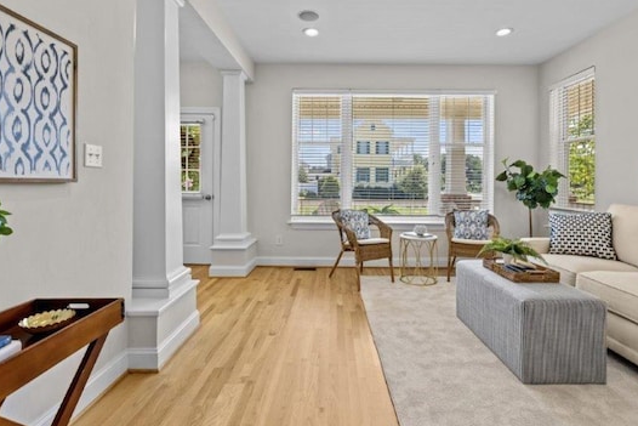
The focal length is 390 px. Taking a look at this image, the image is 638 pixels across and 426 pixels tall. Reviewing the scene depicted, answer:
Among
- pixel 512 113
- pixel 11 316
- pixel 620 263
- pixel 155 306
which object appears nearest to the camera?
pixel 11 316

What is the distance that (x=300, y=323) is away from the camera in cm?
321

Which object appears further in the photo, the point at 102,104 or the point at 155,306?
the point at 155,306

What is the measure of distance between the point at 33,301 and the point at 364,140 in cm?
434

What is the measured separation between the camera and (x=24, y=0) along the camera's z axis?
5.04ft

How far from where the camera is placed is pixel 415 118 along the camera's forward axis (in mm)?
5227

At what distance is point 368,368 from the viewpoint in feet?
7.96

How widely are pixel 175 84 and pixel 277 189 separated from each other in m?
2.66

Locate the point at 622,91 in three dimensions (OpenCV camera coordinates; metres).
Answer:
(2.95, -1.18, 3.58)

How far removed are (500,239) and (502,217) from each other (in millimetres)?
2782

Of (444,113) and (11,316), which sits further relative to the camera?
(444,113)

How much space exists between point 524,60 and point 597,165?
1.73m

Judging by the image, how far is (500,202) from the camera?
519cm

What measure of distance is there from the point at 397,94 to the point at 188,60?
2.81 m

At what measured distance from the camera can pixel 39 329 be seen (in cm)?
128

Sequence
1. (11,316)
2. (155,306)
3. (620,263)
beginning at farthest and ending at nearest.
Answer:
(620,263) > (155,306) > (11,316)

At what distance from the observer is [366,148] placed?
5.28 meters

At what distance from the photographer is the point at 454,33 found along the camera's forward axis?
4021 millimetres

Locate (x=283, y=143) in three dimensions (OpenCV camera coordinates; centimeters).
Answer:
(-48, -95, 527)

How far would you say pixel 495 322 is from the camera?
97.5 inches

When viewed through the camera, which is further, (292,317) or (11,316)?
(292,317)

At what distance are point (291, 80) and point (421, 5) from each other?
2.23 meters

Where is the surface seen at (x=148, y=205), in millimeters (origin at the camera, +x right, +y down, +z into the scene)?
(-1120, -52, 2622)
